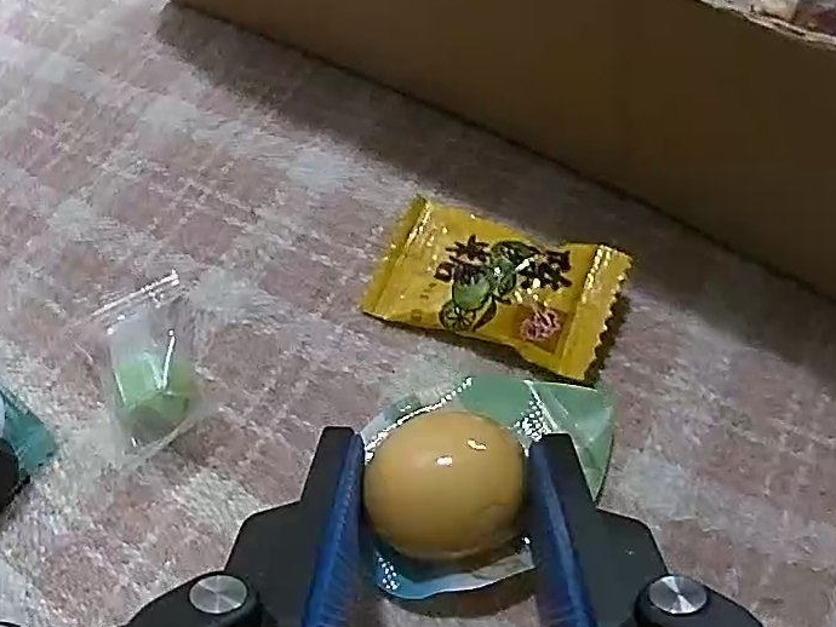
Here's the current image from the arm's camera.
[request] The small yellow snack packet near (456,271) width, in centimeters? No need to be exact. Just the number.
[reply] 2
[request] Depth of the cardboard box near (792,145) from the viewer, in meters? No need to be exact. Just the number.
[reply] 0.12
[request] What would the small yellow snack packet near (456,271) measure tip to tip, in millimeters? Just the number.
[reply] 48
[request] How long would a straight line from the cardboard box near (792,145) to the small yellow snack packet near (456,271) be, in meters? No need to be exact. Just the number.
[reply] 0.07
